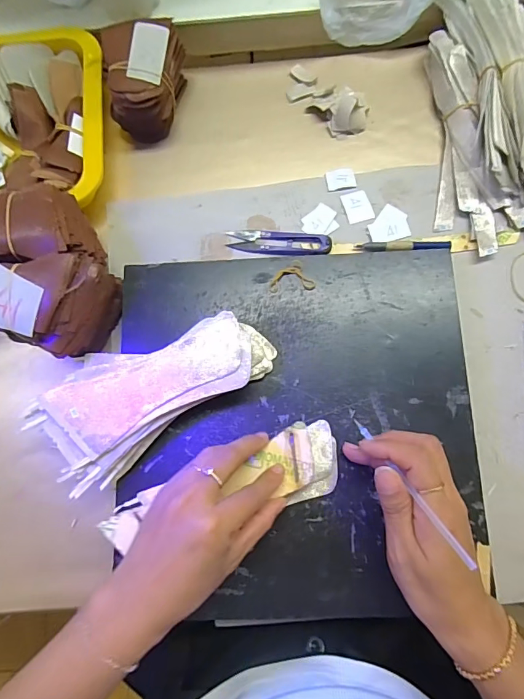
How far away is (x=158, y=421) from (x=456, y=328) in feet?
0.872

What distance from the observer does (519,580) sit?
1.152 feet

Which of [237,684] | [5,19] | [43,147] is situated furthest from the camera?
[5,19]

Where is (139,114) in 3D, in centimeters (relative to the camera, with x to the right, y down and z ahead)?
(-11.6, -22.4, 40.8)

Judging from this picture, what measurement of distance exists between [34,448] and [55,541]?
85 mm

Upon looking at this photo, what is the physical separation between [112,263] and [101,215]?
0.175 feet

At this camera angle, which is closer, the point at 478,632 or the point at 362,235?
the point at 478,632

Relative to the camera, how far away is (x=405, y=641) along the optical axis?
34.5 cm

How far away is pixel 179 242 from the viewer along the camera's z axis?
0.429 meters

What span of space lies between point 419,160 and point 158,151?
0.879 ft

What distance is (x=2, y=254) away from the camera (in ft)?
1.157

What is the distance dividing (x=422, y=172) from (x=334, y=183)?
88mm

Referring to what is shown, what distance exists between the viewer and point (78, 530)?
1.250 ft

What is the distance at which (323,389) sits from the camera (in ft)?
1.221

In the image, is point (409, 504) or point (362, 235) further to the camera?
point (362, 235)

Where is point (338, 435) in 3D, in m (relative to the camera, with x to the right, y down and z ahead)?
(0.065, 0.073, 0.362)

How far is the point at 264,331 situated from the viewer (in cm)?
38.4

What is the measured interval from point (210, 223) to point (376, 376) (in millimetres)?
220

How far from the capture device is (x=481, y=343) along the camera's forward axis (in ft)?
1.291

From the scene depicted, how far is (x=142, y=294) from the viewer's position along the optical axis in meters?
0.395

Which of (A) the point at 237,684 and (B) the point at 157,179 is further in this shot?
(B) the point at 157,179

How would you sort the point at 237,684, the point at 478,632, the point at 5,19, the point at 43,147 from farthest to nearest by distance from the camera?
the point at 5,19, the point at 43,147, the point at 237,684, the point at 478,632

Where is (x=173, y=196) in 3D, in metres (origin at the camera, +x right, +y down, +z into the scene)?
(-0.090, -0.156, 0.439)
